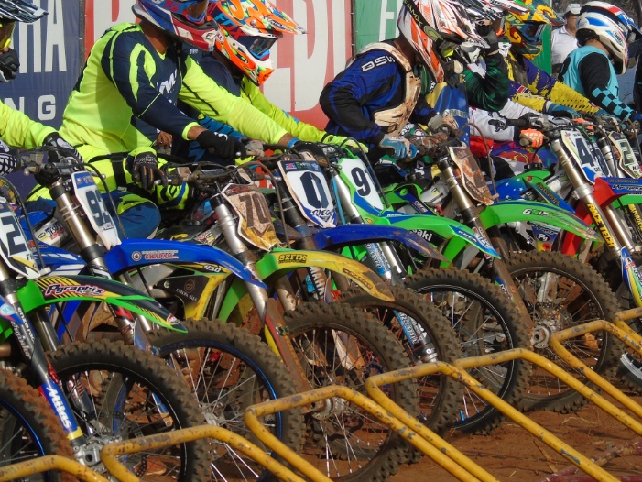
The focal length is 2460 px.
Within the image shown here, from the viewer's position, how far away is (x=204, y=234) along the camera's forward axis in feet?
32.9

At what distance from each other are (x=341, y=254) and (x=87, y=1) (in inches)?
259

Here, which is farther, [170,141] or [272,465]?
[170,141]

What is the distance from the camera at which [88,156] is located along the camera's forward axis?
11.5m

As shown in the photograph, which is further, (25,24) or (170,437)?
(25,24)

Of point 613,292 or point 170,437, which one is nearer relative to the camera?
point 170,437

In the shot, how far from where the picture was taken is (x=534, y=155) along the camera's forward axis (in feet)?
51.1

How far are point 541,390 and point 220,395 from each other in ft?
12.7

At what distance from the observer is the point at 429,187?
12486mm

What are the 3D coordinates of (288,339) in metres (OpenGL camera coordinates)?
(-0.13, -0.38, -9.47)

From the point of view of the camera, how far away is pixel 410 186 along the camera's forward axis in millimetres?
12594

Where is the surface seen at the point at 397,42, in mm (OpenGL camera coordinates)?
(418, 1091, -13575)

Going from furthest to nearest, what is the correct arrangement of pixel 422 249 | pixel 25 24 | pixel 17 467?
1. pixel 25 24
2. pixel 422 249
3. pixel 17 467

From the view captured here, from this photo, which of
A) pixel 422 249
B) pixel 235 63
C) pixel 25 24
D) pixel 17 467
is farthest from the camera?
pixel 25 24

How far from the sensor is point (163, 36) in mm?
11794

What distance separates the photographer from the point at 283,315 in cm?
968

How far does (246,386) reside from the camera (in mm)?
8666

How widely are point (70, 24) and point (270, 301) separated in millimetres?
7600

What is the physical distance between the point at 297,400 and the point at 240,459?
7.25 ft

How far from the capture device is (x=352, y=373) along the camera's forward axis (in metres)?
9.62

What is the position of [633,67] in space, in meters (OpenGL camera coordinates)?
(3.08, 1.71, -24.32)

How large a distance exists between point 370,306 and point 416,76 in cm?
386

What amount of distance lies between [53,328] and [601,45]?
377 inches
